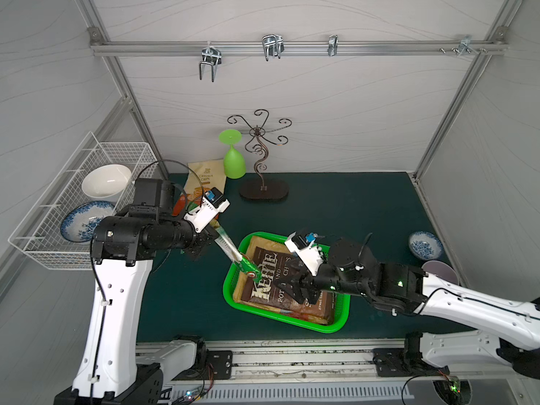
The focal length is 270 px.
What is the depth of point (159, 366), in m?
0.468
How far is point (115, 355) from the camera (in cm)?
35.7
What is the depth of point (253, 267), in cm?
62.3
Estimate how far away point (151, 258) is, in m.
0.428
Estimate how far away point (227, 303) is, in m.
0.779
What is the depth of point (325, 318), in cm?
77.7
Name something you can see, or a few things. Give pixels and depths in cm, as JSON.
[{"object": "aluminium base rail", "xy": [343, 371], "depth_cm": 74.2}, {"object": "dark metal ornament stand", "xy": [262, 189], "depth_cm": 116.7}]
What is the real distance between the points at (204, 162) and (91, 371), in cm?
94.5
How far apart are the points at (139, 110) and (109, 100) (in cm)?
13.5
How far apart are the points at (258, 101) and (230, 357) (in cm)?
84.5
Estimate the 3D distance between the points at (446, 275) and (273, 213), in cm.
66.7
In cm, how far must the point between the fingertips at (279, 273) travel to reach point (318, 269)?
11.1
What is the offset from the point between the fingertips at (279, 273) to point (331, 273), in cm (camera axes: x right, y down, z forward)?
10.4, -2.5, -9.1
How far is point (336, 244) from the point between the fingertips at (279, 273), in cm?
19.3
